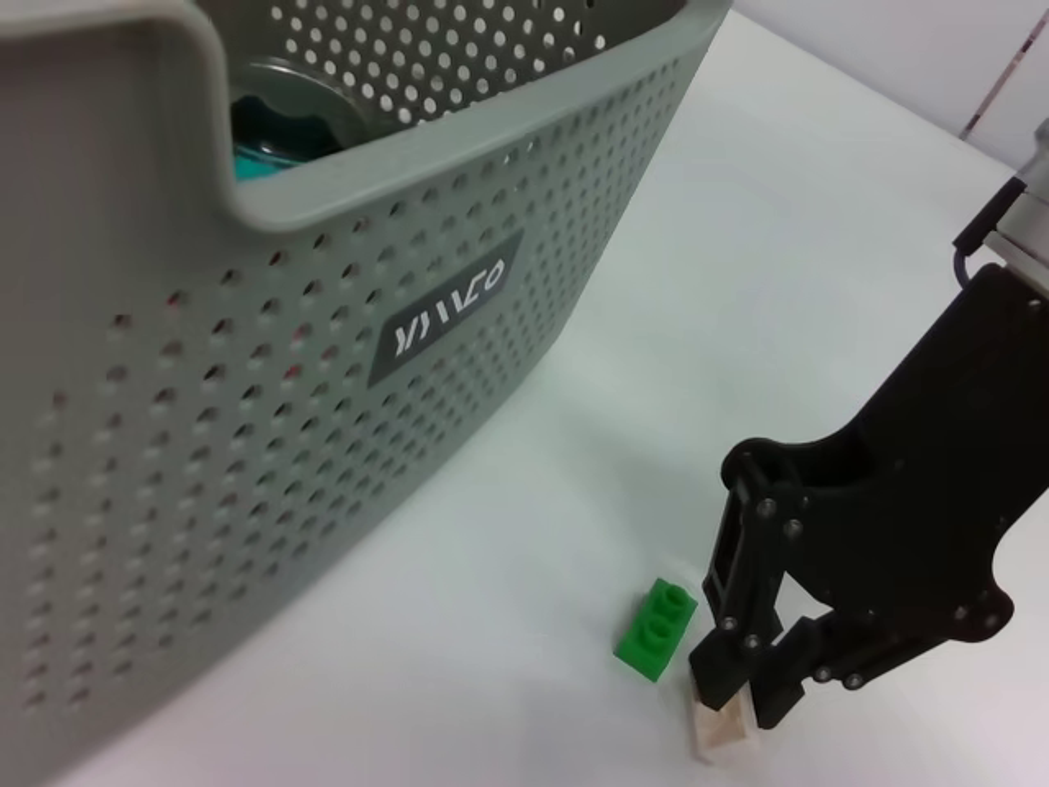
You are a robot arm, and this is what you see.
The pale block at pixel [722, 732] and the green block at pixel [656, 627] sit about three centimetres from each other.
